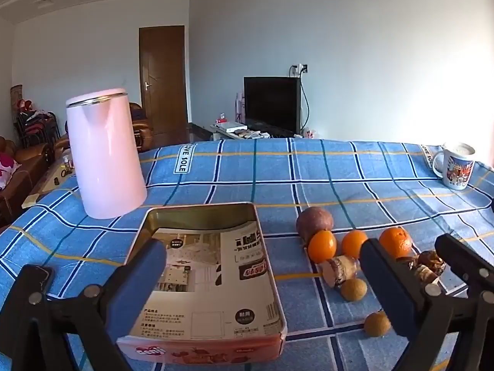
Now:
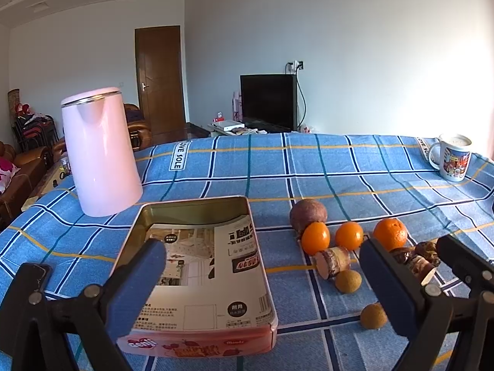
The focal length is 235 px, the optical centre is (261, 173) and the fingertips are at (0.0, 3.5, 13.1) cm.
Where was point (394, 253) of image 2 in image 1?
[400, 262]
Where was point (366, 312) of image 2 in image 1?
[370, 320]
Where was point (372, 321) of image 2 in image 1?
[375, 329]
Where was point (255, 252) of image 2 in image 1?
[262, 259]
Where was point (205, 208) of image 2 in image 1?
[211, 214]
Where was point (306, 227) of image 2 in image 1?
[313, 235]
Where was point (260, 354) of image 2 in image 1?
[268, 361]
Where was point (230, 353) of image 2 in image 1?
[238, 360]
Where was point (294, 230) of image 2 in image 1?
[300, 237]
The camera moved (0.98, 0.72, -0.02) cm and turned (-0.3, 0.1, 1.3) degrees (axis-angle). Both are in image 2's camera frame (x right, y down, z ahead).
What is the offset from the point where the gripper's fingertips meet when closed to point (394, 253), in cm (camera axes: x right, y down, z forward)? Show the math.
In image 1: (400, 262)
Lens distortion: too large to triangulate
Depth ~ 22.3 cm
Right of the camera ~ 15.0 cm
Down from the camera ~ 9.0 cm
Offset = (right, down, depth) - fingertips = (15.0, 9.0, 22.3) - (0.0, 3.5, 13.1) = (15.0, 5.5, 9.2) cm
Between the fingers? no
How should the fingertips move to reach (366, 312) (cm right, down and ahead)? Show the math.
In image 1: (370, 320)
Lens distortion: too large to triangulate
Depth ~ 16.8 cm
Right of the camera ~ 9.4 cm
Down from the camera ~ 12.4 cm
Offset = (right, down, depth) - fingertips = (9.4, 12.4, 16.8) - (0.0, 3.5, 13.1) = (9.4, 8.9, 3.7) cm
Between the fingers? no
